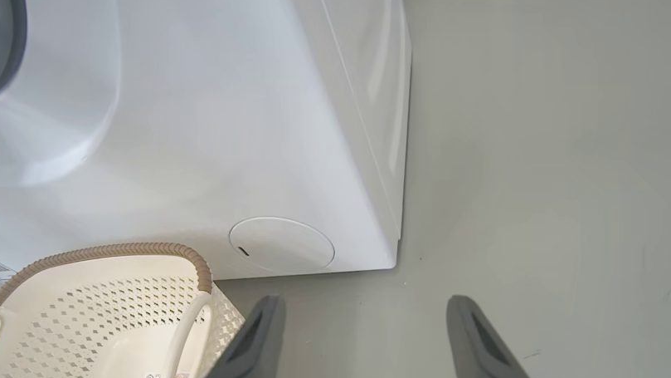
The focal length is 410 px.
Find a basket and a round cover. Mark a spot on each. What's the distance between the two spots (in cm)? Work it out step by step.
Basket: at (71, 358), depth ≈ 47.7 cm
Round cover: at (279, 243), depth ≈ 41.6 cm
Gap across the image ≈ 29.6 cm
Depth gap = 47.7 − 41.6 = 6.1 cm
Straight-line distance = √(gap across the image² + depth gap²) = √(29.6² + 6.1²) = 30.2 cm
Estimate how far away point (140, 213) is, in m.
0.387
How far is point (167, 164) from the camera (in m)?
0.321
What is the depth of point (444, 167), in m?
0.507
